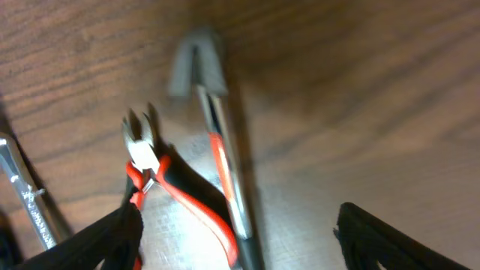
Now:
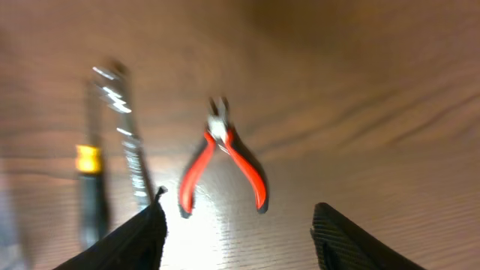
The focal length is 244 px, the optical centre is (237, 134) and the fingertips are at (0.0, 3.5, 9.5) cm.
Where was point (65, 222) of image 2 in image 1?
out of view
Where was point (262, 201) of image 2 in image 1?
[235, 255]
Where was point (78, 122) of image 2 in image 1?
out of view
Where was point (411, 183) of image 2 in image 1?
out of view
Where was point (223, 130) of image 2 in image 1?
[154, 158]
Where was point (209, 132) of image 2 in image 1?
[133, 163]
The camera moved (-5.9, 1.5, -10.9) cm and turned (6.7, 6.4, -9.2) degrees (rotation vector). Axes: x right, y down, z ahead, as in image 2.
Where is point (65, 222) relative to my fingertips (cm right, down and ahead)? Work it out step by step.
Same point in image 1: out of view, so can't triangulate
Depth ≈ 24.2 cm
Right of the camera ≈ -17.3 cm
Down from the camera ≈ 8.9 cm
From the fingertips = (right, down, depth) - fingertips = (-17.3, 8.9, 24.2) - (0.0, 3.5, 9.5) = (-17.3, 5.4, 14.7) cm
Between the fingers? no
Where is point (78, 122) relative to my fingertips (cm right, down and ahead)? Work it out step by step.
Same point in image 1: out of view, so can't triangulate
Depth ≈ 22.8 cm
Right of the camera ≈ -15.1 cm
Down from the camera ≈ -1.1 cm
From the fingertips = (right, down, depth) - fingertips = (-15.1, -1.1, 22.8) - (0.0, 3.5, 9.5) = (-15.1, -4.6, 13.3) cm
Between the fingers? no
